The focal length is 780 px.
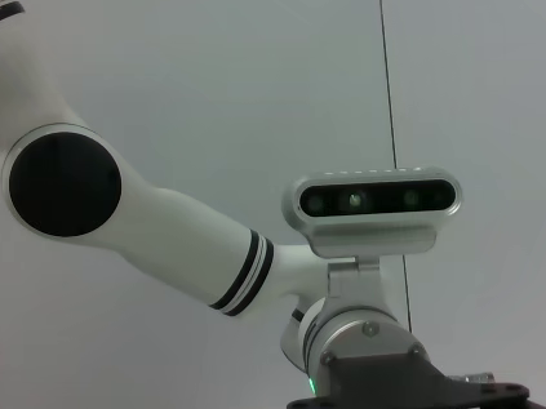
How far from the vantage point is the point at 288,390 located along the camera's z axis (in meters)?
0.76

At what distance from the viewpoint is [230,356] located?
2.491 feet

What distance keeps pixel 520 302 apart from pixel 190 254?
402mm

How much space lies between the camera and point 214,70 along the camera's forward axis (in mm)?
750

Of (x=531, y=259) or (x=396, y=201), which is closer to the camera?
(x=396, y=201)

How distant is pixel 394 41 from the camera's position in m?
0.75

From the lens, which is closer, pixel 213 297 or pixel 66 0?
pixel 213 297

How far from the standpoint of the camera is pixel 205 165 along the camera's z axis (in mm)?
752

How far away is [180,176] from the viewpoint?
75.2 centimetres

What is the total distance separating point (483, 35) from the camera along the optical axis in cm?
74.8

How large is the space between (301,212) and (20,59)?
0.578ft

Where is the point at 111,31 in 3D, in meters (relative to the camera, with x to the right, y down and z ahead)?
(-0.152, -0.163, 0.745)

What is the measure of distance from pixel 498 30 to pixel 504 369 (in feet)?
1.08

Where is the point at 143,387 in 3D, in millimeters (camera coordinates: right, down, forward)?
(-122, 174, 760)

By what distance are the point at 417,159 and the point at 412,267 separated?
106mm

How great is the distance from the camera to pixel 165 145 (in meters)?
0.75

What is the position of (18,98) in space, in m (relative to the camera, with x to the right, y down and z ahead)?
(-0.140, -0.059, 0.441)

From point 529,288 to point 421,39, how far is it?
0.866 ft

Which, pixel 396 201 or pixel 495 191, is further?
pixel 495 191

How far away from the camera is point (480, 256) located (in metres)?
0.75

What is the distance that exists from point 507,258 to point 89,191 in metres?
0.46
